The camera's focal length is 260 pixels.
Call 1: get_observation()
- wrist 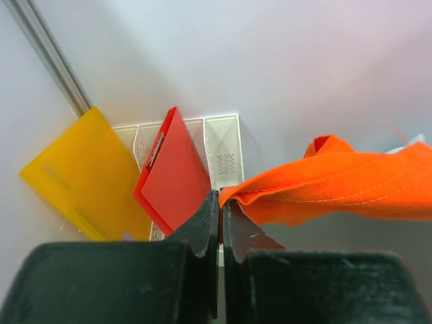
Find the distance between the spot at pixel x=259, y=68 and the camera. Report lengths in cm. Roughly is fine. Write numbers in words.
fifty-four centimetres
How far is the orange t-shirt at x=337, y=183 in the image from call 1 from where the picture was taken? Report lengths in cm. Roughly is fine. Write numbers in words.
fourteen centimetres
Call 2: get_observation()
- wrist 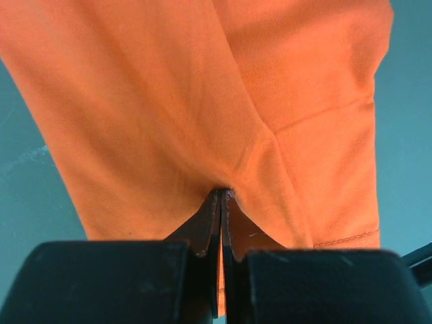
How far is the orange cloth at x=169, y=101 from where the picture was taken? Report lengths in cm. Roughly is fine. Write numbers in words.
thirteen centimetres
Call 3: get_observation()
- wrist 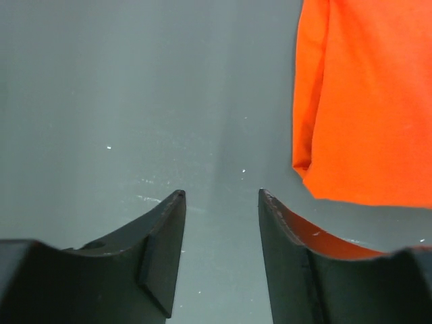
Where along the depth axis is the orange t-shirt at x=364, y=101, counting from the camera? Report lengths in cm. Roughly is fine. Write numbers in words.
nineteen centimetres
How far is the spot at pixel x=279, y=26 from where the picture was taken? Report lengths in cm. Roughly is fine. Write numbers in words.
twenty-two centimetres
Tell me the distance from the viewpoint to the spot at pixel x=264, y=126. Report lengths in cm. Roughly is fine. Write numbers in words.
twenty-two centimetres
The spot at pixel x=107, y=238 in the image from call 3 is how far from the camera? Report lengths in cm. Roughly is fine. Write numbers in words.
eight centimetres
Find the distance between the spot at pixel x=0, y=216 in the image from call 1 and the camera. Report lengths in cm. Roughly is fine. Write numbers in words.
thirty-seven centimetres
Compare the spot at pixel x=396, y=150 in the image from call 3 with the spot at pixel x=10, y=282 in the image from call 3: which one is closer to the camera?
the spot at pixel x=10, y=282 in the image from call 3
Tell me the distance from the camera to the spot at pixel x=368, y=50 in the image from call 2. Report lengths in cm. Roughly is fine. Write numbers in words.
thirteen centimetres
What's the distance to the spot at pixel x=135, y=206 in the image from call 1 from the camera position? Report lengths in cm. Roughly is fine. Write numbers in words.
sixty-two centimetres
